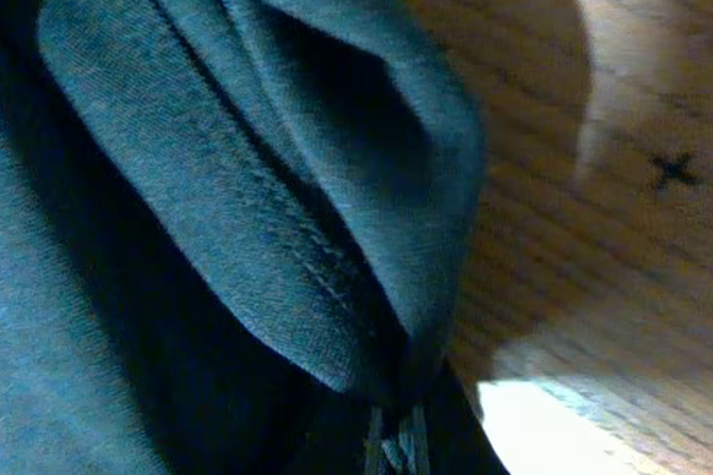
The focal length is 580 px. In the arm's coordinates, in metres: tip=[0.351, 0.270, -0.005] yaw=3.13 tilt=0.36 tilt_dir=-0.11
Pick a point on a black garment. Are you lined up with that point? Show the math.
Black garment: at (161, 129)
Going straight down, the gripper lands at: (399, 393)
Offset right in the picture ≈ -0.036 m
Offset up in the picture ≈ 0.043 m
Picture right, in the arm's axes = (cos(yaw), sin(yaw)) = (cos(3.13), sin(3.13)) = (-1.000, 0.012)
Picture up, in the arm's axes = (-sin(yaw), cos(yaw)) = (-0.012, -1.000)
Move = offset right × picture right + offset up × picture up = -0.036 × (-1.000, 0.012) + 0.043 × (-0.012, -1.000) = (0.035, -0.043) m
Goal = tip + move = (0.351, 0.270) + (0.035, -0.043) = (0.386, 0.227) m
Length of the move = √(0.035² + (-0.043)²) = 0.055 m
Lined up (within 0.02 m)? 0.055 ≥ 0.02, so no
